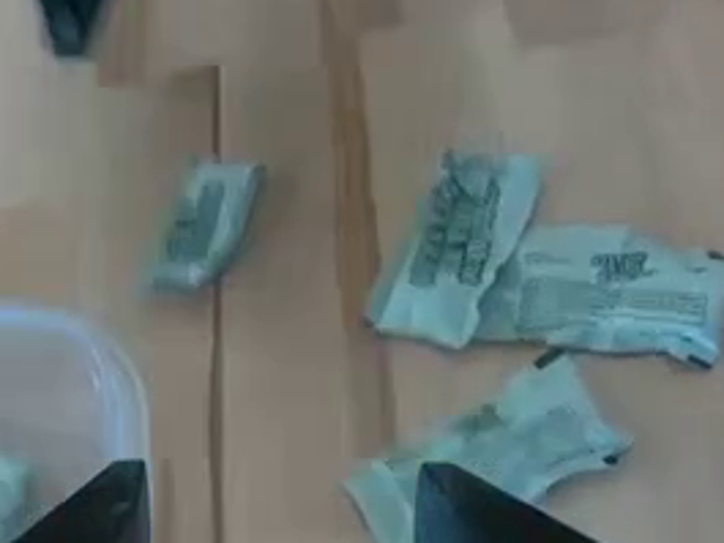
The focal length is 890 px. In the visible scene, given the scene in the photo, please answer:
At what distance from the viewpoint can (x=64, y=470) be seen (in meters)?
0.214

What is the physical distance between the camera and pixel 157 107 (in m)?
0.275

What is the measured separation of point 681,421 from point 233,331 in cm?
10.7

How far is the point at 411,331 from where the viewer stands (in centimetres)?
22.1

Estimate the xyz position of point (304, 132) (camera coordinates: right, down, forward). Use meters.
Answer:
(-0.018, -0.040, 0.262)

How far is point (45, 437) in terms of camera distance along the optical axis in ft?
0.721

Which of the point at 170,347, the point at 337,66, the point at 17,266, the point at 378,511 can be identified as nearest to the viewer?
the point at 378,511

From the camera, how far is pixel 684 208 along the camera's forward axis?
0.763 ft

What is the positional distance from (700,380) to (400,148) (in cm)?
9.7

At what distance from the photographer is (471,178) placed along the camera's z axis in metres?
0.240

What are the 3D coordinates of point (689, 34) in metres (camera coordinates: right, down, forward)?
(0.085, -0.063, 0.261)

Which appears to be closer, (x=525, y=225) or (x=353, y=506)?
(x=353, y=506)

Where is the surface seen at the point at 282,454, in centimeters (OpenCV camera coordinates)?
(-1.9, 4.4, 21.1)

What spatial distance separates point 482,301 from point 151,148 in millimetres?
112

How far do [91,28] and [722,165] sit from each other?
0.165 metres

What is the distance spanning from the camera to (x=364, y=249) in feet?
0.782

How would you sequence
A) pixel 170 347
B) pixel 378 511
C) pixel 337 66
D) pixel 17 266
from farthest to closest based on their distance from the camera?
pixel 337 66, pixel 17 266, pixel 170 347, pixel 378 511

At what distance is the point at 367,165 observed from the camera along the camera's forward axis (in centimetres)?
25.3

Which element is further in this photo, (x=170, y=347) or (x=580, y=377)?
(x=170, y=347)

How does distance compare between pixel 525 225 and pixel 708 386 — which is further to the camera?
pixel 525 225

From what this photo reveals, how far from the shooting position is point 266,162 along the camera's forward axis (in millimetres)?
258

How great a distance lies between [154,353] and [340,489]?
6.3cm

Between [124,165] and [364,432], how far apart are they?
11.5 cm
